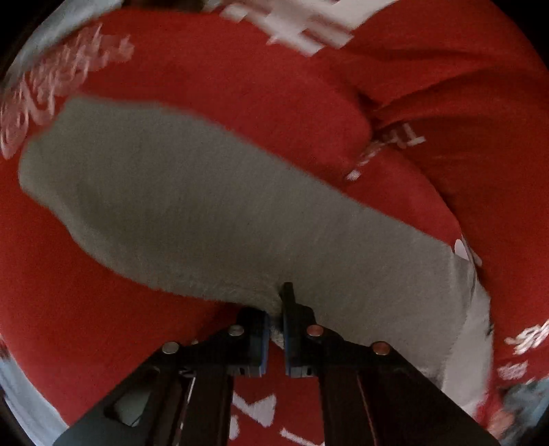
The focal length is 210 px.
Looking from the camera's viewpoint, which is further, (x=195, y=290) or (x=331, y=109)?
(x=331, y=109)

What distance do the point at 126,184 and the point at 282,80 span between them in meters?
0.173

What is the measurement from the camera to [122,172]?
0.325 ft

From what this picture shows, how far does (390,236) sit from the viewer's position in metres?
0.162

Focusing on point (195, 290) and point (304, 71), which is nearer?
point (195, 290)

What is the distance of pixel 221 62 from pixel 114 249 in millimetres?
179

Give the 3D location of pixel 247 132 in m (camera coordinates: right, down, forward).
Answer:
(-0.020, -0.076, 0.148)

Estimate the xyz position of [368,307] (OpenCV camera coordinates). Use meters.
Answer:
(0.069, 0.055, 0.138)

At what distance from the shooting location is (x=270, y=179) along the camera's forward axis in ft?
0.452

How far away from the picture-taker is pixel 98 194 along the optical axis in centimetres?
9.1

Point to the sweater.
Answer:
(429, 103)

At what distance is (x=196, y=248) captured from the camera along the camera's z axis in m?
0.113

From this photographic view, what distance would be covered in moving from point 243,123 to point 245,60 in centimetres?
8.8

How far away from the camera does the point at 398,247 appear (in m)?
0.162

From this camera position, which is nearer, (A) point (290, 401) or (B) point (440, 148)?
(A) point (290, 401)

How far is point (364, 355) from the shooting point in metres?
0.063

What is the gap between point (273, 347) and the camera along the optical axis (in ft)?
0.382

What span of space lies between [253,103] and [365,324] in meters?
0.195
